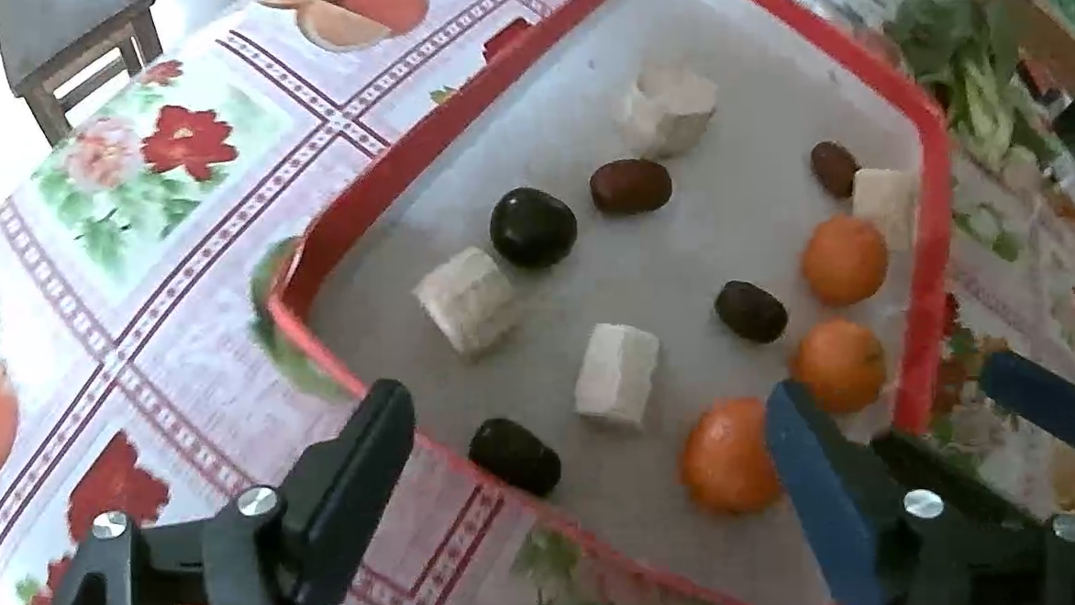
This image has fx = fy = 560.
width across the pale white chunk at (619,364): 20 millimeters
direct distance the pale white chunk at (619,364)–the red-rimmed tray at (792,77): 217 millimeters
